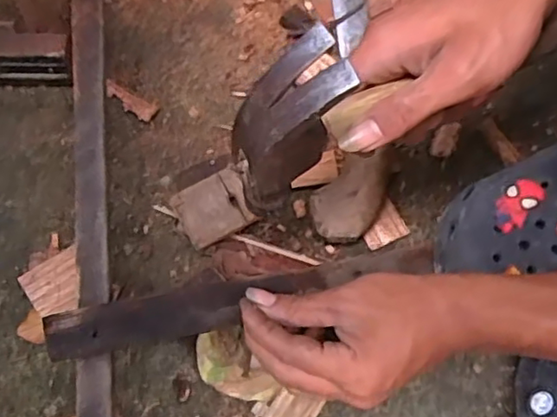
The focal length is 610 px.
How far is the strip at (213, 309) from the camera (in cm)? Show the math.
Endpoints: (45, 343), (432, 257)
True span: about 26.4 cm
Apparent span = sqrt((432 - 45)^2 + (343 - 257)^2) = 396 px
Depth = focal length * true span / apparent span = 610 * 26.4 / 396 = 40.7 cm
